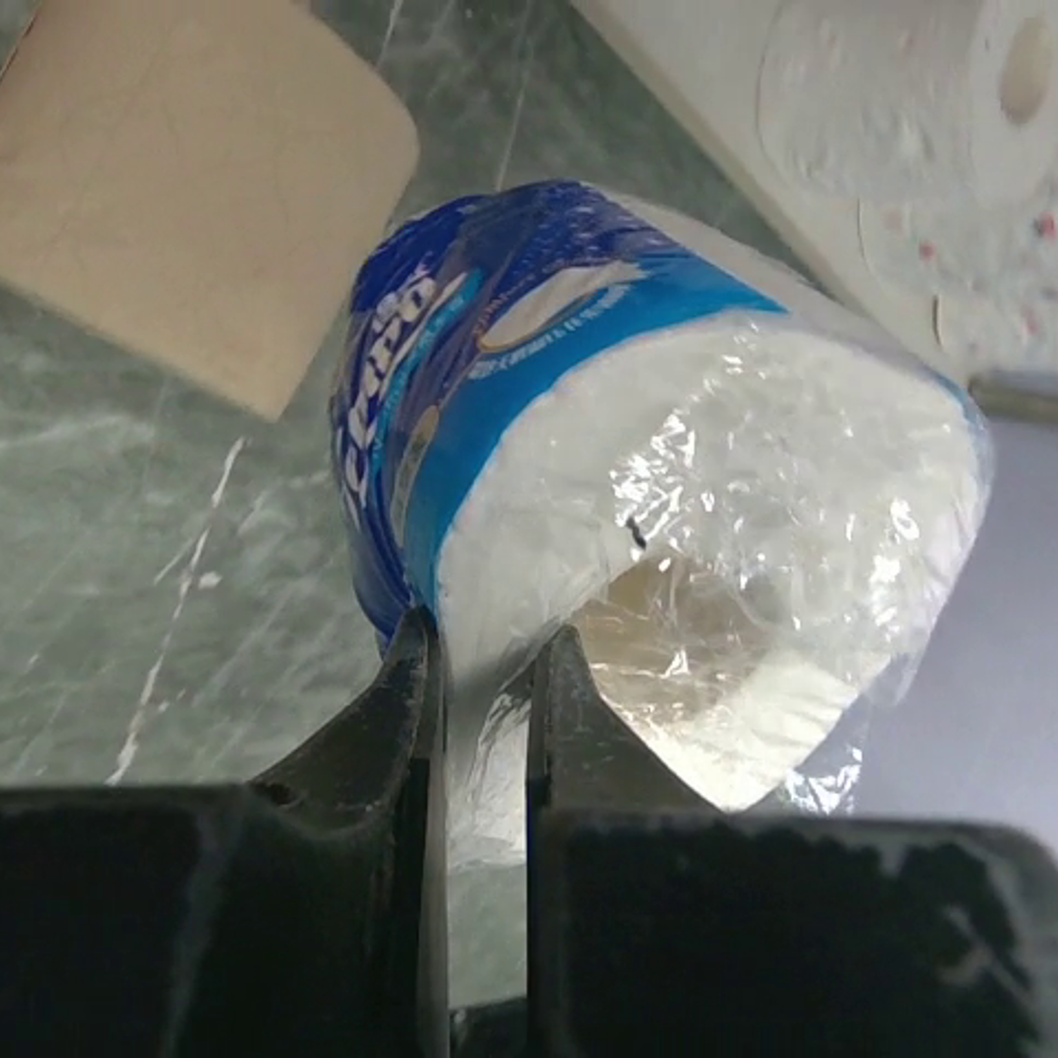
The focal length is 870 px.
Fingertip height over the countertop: 253mm
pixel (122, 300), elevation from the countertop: 101mm
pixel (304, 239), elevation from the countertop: 101mm
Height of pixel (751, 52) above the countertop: 65mm
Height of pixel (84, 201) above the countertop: 92mm
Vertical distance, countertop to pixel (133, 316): 102mm
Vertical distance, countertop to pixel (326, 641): 0mm
